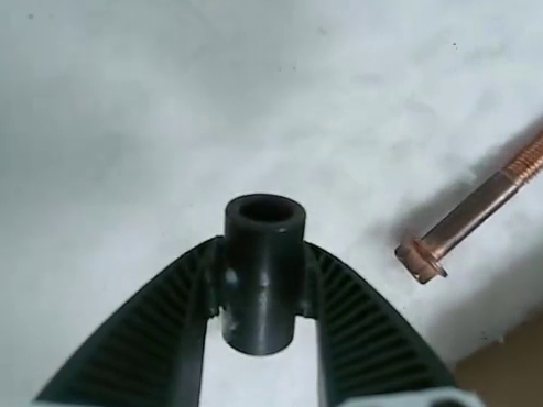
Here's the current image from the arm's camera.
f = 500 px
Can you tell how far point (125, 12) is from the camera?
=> 6.1 inches
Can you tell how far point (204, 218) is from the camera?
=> 6.8 inches
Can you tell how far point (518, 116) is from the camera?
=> 6.4 inches
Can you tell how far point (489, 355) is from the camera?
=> 7.3 inches
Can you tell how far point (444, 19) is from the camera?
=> 6.1 inches
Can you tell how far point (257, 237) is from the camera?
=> 4.5 inches
